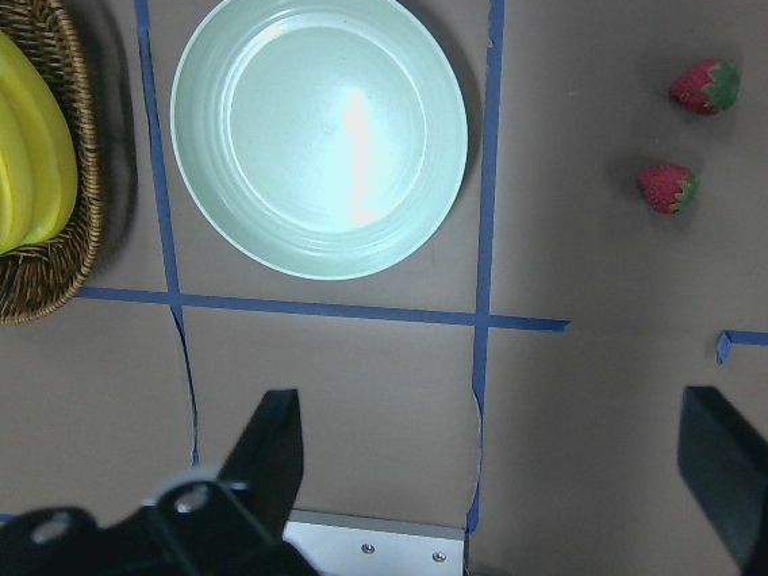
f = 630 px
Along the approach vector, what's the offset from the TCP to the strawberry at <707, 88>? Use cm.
About 22.8 cm along the axis.

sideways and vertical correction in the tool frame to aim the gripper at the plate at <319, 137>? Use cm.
Shift 10.0 cm left and 5.7 cm up.

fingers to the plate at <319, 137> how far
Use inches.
roughly 11.9 in

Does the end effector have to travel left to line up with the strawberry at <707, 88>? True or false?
False

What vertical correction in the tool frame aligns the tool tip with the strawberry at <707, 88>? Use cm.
Move the gripper 8.7 cm up.

